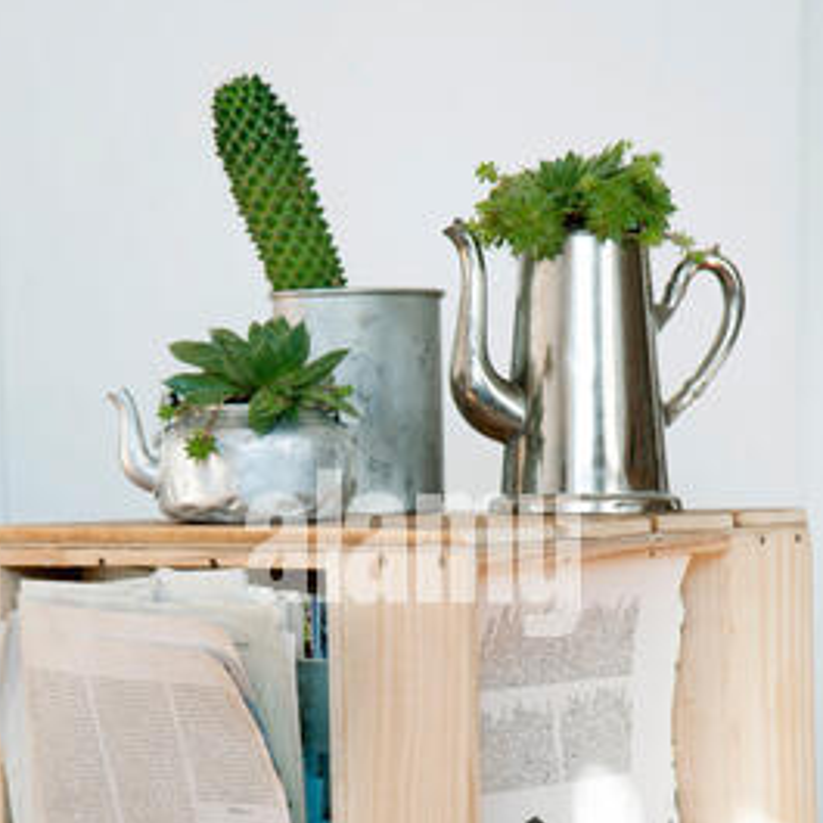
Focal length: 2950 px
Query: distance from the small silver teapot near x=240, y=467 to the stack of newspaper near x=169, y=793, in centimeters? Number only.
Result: 20
